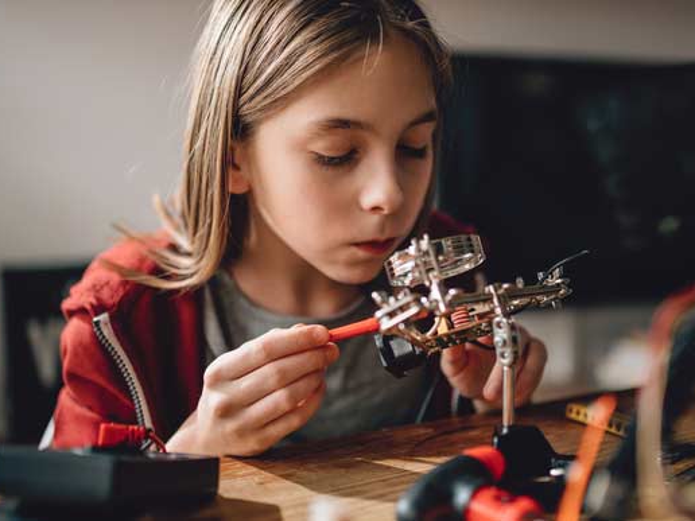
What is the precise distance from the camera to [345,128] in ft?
2.72

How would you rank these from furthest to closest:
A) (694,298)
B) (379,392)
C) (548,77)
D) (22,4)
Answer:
(548,77)
(22,4)
(379,392)
(694,298)

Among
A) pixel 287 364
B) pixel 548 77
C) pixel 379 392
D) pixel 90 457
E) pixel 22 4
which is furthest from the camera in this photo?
pixel 548 77

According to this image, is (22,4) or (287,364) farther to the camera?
(22,4)

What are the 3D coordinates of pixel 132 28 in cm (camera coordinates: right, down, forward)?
(-70, -75, 268)

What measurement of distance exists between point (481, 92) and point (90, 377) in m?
2.31

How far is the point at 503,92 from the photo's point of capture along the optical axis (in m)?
2.97

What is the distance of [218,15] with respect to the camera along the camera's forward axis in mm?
987

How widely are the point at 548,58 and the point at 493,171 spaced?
571mm

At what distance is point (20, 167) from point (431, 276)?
2.30m

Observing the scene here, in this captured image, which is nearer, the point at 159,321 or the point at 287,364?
the point at 287,364

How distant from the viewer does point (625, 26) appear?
343cm

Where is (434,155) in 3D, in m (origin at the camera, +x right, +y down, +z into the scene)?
(0.11, -0.13, 1.00)

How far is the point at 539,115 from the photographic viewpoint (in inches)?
119

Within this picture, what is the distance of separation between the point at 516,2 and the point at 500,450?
2.88 metres

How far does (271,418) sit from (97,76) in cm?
220

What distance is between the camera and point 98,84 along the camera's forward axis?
105 inches

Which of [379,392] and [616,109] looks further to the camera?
[616,109]

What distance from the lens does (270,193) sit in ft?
3.08

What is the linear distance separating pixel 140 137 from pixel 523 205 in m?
1.35

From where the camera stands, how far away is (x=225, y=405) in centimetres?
73

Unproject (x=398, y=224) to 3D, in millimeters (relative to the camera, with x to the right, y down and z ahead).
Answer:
(55, -40, 882)

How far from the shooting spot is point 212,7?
3.38ft
